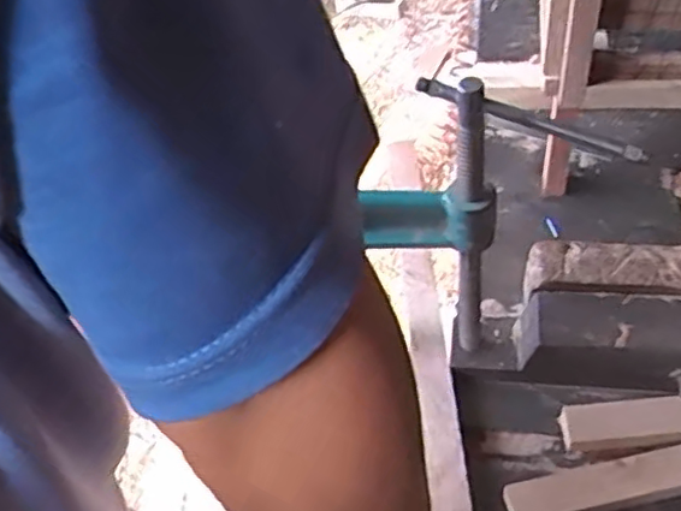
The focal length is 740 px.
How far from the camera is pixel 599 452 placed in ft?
1.477

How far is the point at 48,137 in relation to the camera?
0.465ft

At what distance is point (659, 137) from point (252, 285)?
0.524m

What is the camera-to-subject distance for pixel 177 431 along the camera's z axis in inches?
8.49

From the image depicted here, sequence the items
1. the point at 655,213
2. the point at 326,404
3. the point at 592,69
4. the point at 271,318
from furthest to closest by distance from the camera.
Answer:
the point at 655,213 > the point at 592,69 > the point at 326,404 > the point at 271,318

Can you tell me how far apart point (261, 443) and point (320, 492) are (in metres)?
0.030

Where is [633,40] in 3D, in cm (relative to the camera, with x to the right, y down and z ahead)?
(19.5, -14.3, 49.3)

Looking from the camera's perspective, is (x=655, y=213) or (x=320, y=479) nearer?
(x=320, y=479)

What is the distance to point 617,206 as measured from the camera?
0.583 metres

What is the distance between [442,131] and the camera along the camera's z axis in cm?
158.3

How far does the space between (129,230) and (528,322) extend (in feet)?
1.206

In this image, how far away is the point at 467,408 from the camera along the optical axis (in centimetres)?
47.6

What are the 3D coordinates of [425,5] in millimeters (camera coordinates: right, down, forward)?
(273, -801, 2397)

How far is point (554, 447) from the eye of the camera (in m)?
0.465

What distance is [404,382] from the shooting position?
0.237 m

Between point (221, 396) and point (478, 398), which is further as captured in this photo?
point (478, 398)

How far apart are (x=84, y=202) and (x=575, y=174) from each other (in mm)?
517

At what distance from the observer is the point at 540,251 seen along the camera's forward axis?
1.596 ft

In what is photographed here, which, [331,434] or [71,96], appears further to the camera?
[331,434]

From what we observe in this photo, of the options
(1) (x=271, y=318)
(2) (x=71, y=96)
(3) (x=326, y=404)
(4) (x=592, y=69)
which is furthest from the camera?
(4) (x=592, y=69)

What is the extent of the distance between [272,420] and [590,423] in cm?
30.3

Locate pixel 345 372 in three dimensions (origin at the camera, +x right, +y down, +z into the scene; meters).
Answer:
(0.002, 0.033, 0.211)

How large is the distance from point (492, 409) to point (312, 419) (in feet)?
0.940
